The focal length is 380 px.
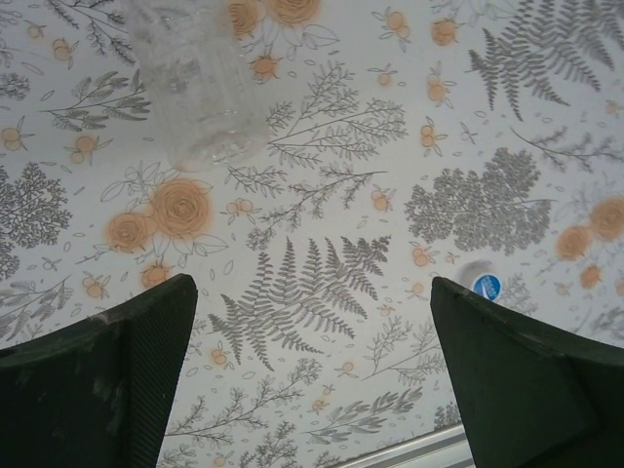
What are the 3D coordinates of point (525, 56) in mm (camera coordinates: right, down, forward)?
(172, -142, 300)

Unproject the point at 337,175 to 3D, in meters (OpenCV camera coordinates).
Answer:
(0.023, -0.045, 0.295)

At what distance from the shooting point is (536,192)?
321 mm

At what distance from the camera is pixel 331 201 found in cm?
29.8

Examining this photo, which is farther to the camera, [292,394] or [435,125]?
[292,394]

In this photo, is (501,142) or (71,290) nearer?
(71,290)

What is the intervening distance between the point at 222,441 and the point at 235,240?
0.568ft

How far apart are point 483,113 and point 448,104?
0.030 metres

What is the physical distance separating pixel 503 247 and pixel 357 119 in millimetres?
167

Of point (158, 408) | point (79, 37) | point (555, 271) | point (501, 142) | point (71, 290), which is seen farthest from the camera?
point (555, 271)

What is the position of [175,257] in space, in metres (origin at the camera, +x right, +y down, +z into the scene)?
(-0.101, 0.017, 0.289)

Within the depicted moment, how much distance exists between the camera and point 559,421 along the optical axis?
0.239 feet

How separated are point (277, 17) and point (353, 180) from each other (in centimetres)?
13.0

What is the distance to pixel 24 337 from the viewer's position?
0.284 meters

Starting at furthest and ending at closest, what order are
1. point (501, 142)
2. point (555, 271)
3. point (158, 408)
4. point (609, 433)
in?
1. point (555, 271)
2. point (501, 142)
3. point (158, 408)
4. point (609, 433)

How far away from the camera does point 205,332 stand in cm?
30.2

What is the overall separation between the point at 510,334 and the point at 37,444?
0.098m

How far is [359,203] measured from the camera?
0.301 m

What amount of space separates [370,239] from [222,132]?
140 mm

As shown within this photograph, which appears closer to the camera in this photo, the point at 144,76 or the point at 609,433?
the point at 609,433

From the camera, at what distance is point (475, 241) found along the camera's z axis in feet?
1.052

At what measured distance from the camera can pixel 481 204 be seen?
31.6 centimetres

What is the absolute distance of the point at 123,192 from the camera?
0.276 metres
